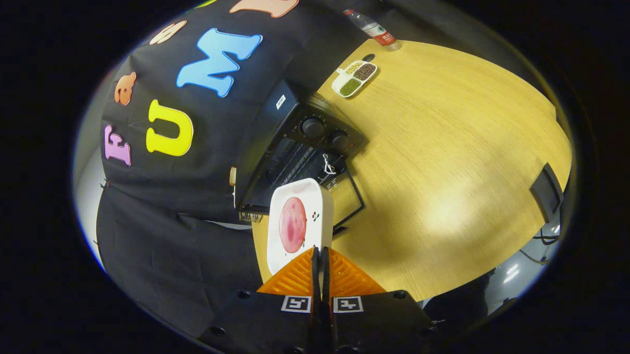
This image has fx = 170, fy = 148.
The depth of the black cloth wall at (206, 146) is 27 in.
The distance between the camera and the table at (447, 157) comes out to 8 in.
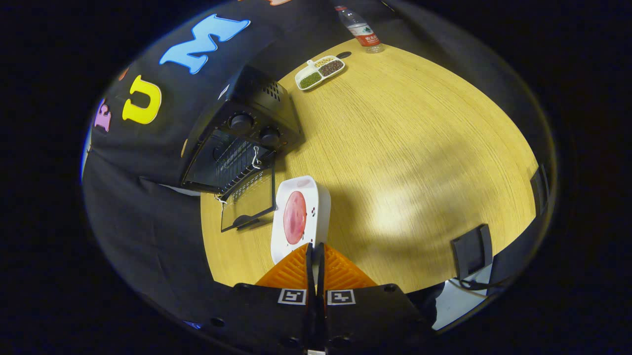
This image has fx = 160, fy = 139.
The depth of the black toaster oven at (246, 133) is 10 in.
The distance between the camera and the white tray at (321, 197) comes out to 6 in.
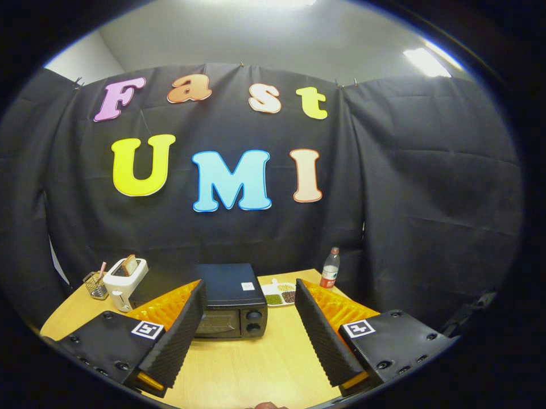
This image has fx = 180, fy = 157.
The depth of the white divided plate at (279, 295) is 24 in.
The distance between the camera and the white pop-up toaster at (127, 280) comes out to 14 in.
